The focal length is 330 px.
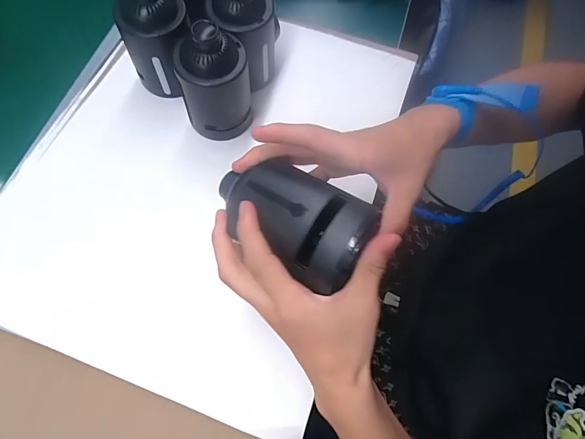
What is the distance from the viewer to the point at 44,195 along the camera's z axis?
1.255 ft

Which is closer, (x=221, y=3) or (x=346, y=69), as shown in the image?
(x=221, y=3)

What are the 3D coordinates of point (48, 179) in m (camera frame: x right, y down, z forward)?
(-0.285, -0.047, 0.389)

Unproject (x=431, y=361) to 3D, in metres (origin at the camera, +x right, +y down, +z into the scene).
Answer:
(0.151, 0.154, 0.362)

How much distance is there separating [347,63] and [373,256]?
35.5 centimetres

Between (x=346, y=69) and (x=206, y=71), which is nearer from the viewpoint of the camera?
(x=206, y=71)

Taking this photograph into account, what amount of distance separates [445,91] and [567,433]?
267mm

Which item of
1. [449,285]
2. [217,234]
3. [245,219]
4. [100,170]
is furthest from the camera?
[100,170]

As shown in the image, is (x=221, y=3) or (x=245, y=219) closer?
(x=245, y=219)

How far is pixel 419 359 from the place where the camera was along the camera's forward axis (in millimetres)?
378

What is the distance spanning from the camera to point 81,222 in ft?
1.276

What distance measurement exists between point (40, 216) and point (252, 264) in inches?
11.79

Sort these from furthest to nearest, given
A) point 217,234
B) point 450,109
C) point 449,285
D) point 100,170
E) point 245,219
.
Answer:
point 100,170 → point 449,285 → point 450,109 → point 217,234 → point 245,219

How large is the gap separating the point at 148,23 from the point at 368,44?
0.281 m

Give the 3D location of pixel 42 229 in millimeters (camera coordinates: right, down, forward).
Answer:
(-276, 11, 368)

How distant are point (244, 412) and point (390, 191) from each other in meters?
0.244

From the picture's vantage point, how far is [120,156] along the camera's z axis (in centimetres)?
42.7

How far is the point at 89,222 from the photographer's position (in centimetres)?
39.3

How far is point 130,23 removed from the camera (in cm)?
33.7

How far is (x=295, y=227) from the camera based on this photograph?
22.0 cm

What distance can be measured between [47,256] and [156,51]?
248mm

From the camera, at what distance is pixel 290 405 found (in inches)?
12.75

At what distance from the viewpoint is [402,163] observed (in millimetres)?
246
